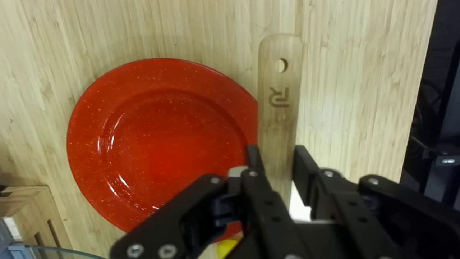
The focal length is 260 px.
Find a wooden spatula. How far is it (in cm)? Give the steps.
Position in the image: (281, 46)
Endpoints: (258, 119), (297, 121)
Size in the image = √((297 - 258)² + (121 - 119)²) = 39 px
Real size ≈ 2.3 cm
Depth = focal length · real size / size in the image = 260 · 2.3 / 39 = 15.3 cm
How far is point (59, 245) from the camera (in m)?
0.39
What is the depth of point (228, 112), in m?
0.30
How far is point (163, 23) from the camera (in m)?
0.28
